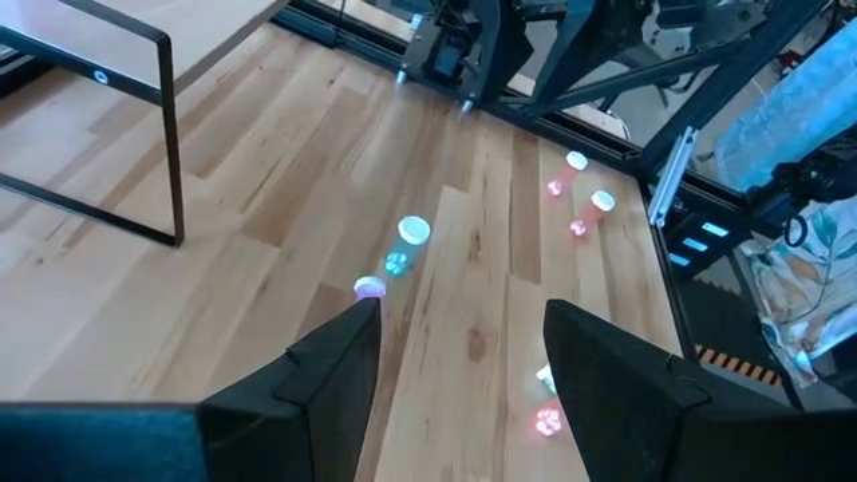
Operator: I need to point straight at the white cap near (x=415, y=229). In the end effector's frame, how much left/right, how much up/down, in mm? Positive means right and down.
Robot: [-25, 62]
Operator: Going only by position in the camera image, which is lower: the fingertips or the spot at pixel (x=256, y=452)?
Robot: the spot at pixel (x=256, y=452)
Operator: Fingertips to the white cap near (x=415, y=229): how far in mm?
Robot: 272
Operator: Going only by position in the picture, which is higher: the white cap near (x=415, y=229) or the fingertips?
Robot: the white cap near (x=415, y=229)
